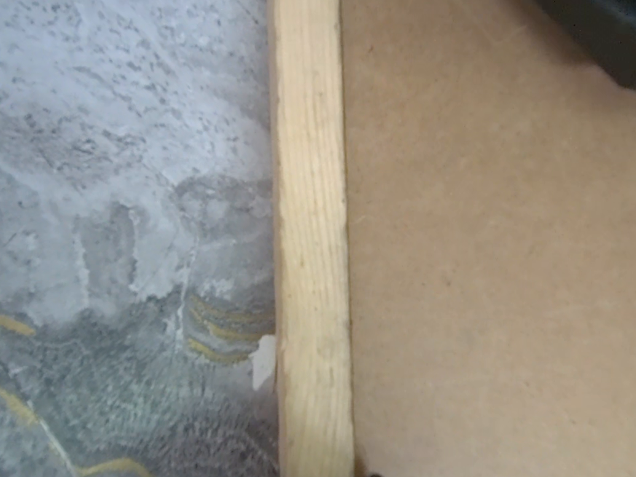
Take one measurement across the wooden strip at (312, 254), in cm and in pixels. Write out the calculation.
Actual size ≈ 1.6 cm
Opposite edges: (275, 256), (346, 253)
Size in pixels = √((346 - 275)² + (256 - 253)²) = 71 px
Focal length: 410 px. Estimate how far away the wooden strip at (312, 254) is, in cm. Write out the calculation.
Distance from the camera = focal length · actual size / size in pixels = 410 · 1.6 / 71 = 9.2 cm
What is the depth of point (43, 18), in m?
0.096
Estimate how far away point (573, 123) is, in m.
0.102
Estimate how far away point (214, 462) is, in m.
0.102
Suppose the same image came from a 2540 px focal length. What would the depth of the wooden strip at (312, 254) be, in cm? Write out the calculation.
Distance from the camera = focal length · actual size / size in pixels = 2540 · 1.6 / 71 = 57.2 cm
